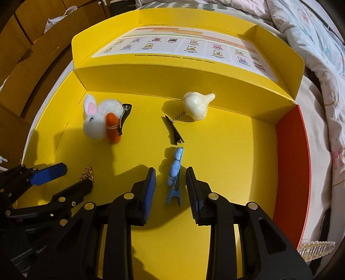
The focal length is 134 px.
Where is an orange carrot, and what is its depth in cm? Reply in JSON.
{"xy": [113, 129], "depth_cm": 12.7}
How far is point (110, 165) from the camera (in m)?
0.139
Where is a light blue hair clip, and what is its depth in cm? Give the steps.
Pixel: (176, 172)
Opposite edges: (174, 196), (175, 149)
Span in the image = √((175 − 174)² + (196 − 149)²) = 47 px
Real span ≈ 4.5 cm
Distance from the camera = focal length × real span / span in the image = 134 × 4.5 / 47 = 12.8 cm
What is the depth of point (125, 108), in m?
0.153
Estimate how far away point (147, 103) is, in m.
0.171
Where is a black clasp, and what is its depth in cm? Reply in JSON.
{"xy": [176, 135], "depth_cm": 14.2}
